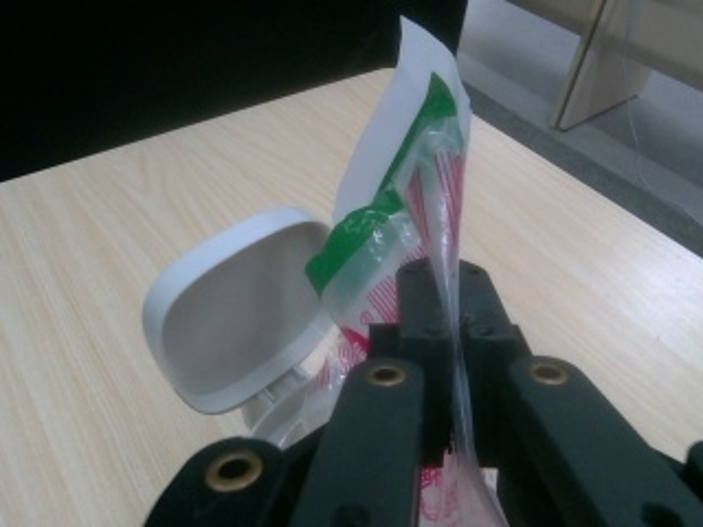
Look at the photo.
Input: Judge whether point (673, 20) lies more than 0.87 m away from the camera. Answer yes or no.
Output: yes
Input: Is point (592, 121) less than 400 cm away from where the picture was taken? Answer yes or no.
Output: yes
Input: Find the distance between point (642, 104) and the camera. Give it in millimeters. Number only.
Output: 1949
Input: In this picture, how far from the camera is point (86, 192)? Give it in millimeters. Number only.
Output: 438
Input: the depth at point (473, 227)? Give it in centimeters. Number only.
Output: 42.3
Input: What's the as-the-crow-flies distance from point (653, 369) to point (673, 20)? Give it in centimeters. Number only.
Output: 148.2
